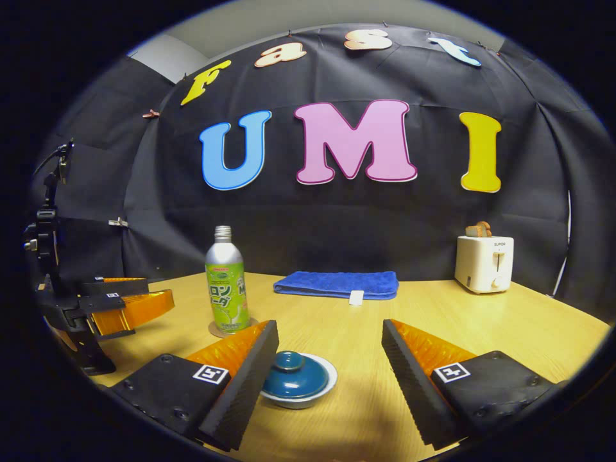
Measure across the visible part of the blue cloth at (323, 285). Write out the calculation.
Actual size ≈ 36.0 cm
Edges: (274, 286), (398, 285)
Size in pixels = √((398 - 274)² + (286 - 285)²) = 124 px
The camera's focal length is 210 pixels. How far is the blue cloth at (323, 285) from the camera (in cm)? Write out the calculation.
Depth = focal length × actual size / size in pixels = 210 × 36.0 / 124 = 61.0 cm
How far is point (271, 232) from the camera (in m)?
0.741
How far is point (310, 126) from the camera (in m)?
0.607
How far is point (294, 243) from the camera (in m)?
0.733
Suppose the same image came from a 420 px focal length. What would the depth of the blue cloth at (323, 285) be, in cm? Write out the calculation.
Depth = focal length × actual size / size in pixels = 420 × 36.0 / 124 = 121.9 cm
